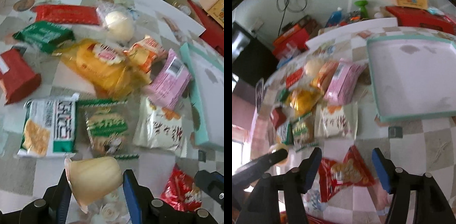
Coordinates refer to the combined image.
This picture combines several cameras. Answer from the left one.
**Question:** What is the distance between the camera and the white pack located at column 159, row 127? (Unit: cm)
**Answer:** 19.3

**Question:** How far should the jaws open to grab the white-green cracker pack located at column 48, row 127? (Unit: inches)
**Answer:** 2.1

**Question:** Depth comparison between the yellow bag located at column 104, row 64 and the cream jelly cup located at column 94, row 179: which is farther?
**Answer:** yellow bag

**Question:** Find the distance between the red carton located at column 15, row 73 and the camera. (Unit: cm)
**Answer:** 15.2

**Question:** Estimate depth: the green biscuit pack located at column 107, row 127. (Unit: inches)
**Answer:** 6.8

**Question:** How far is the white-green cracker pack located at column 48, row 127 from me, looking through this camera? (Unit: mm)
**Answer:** 149

